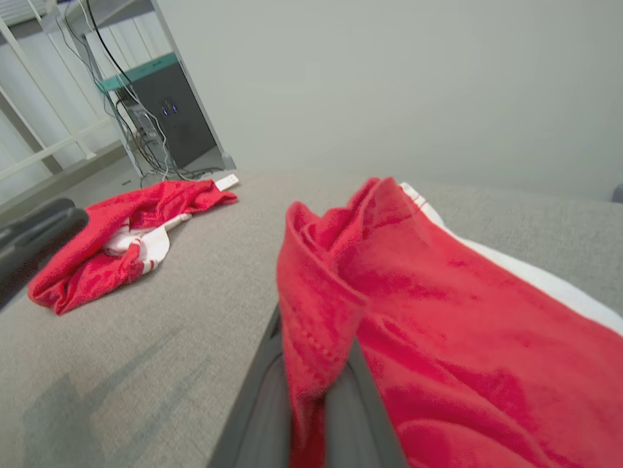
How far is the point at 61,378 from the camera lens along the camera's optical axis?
0.246 metres

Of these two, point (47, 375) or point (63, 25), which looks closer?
point (47, 375)

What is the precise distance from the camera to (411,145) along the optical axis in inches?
24.75

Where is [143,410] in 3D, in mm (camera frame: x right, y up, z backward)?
(-111, -116, -198)

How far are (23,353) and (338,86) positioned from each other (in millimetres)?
639

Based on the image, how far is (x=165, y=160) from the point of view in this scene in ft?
4.891

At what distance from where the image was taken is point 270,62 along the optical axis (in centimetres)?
71.9

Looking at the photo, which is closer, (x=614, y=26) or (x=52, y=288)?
(x=52, y=288)

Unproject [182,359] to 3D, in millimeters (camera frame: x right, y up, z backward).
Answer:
(-93, -90, -221)

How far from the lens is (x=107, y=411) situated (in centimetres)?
20.6

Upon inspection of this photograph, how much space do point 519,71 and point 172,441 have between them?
58.7 cm

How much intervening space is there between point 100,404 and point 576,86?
0.633 meters

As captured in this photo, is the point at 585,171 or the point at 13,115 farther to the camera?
the point at 13,115

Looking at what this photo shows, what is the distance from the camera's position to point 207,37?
0.784m

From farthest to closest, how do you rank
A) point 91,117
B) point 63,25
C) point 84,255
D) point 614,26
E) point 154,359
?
point 91,117 → point 63,25 → point 614,26 → point 84,255 → point 154,359

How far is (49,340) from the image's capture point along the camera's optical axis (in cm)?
29.2

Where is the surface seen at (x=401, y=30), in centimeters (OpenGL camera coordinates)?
(14.2, 32.2, -52.8)

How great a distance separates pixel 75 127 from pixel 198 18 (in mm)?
1703

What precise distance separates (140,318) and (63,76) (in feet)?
7.599

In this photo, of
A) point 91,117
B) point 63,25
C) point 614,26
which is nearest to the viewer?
point 614,26

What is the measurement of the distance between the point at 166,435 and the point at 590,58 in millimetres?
602

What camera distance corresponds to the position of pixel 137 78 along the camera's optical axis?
1.367 metres

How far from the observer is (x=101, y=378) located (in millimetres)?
231
